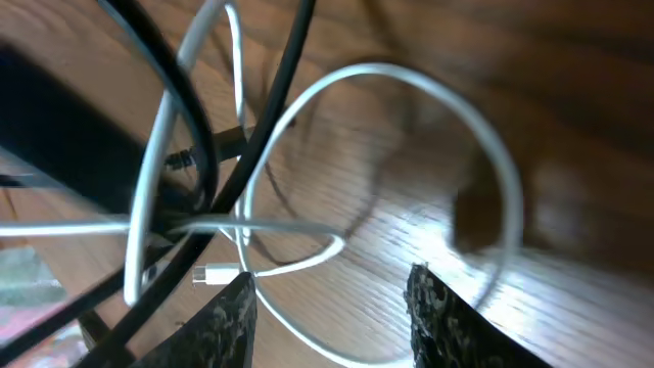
Locate the white plug with one point.
=> (208,275)
